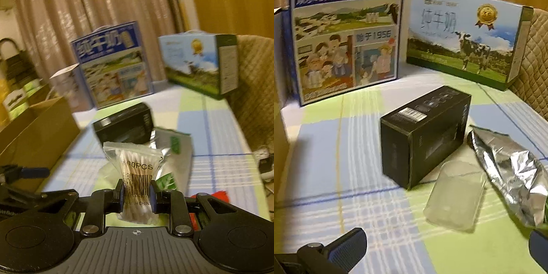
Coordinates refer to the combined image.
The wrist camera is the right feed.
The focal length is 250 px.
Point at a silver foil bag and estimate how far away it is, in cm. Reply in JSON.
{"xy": [515, 172], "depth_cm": 28.4}
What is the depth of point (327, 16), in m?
0.33
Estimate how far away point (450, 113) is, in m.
0.29
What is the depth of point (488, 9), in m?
0.44
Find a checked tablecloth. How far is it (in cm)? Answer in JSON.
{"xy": [328, 172], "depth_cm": 28.9}
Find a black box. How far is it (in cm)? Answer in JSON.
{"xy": [425, 135], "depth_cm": 25.9}
